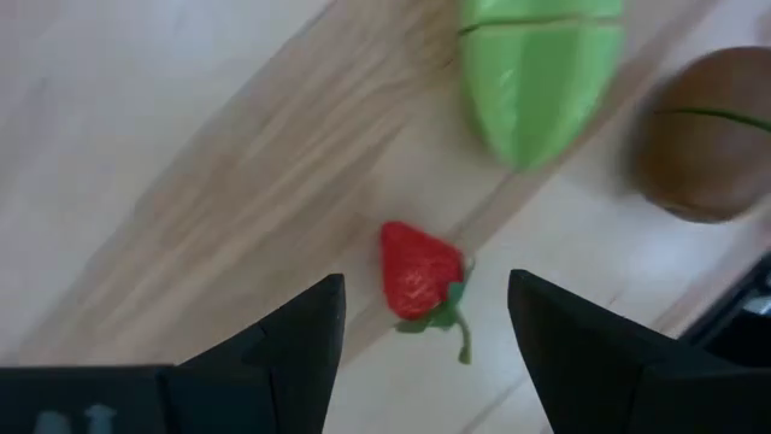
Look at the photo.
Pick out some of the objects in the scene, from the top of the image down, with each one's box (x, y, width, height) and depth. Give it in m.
- green toy vegetable: [461, 0, 162, 169], 0.116 m
- brown toy kiwi: [634, 47, 137, 176], 0.135 m
- red toy strawberry: [381, 222, 90, 142], 0.126 m

